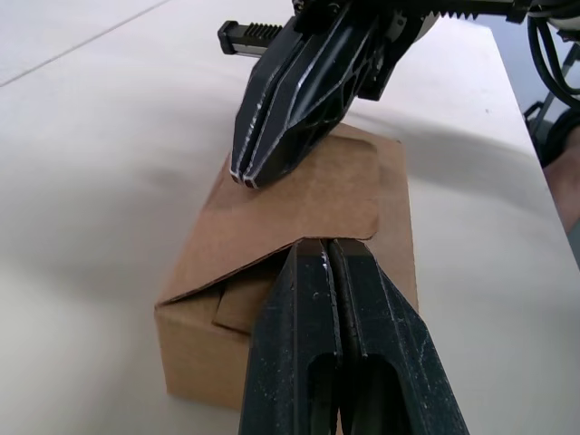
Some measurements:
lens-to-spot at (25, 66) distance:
257 millimeters
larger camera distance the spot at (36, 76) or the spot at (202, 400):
the spot at (36, 76)
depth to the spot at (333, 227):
102 millimeters
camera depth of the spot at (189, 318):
85 millimeters
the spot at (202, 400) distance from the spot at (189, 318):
42 millimeters
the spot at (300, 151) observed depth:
115 millimeters
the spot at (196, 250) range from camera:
95 millimeters
